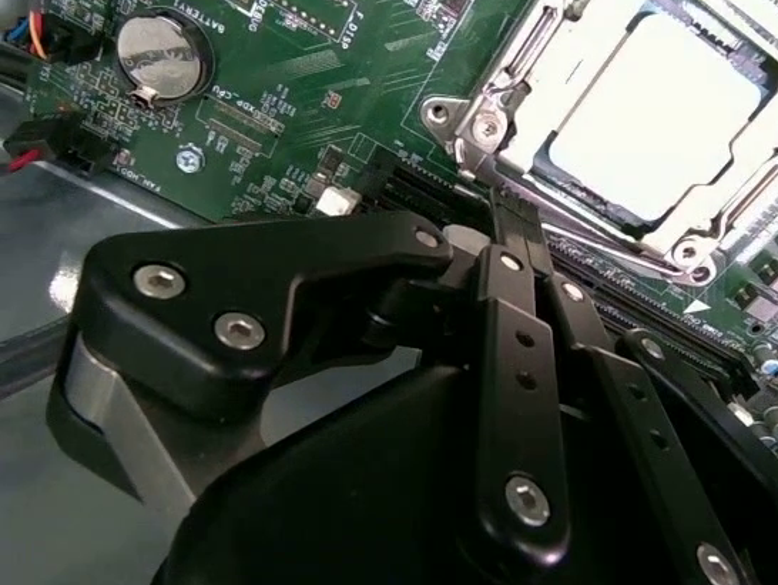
What's the actual width across the coin battery? Report lengths in centimeters.
Answer:
2.3 centimetres
What distance separates the bright rod at column 619, row 244 from the cpu cover at column 563, row 24?
a) 6.4 centimetres
b) 11.9 centimetres
Answer:
a
